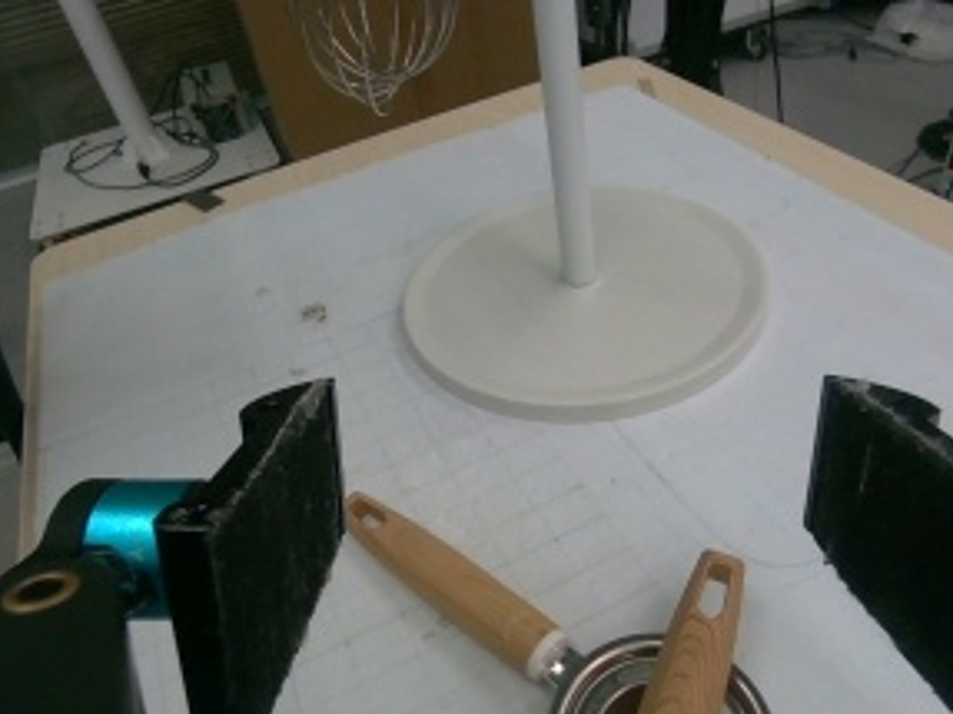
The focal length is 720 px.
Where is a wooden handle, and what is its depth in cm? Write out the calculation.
Position in the image: (685, 695)
Edges: (656, 671), (724, 689)
Size in pixels = sqrt((724 - 656)^2 + (689 - 671)^2) = 70 px
True size: about 2.1 cm
Depth = focal length * true size / size in pixels = 720 * 2.1 / 70 = 21.6 cm
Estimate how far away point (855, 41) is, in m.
2.260
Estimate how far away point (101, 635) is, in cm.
5.7
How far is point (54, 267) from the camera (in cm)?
56.0
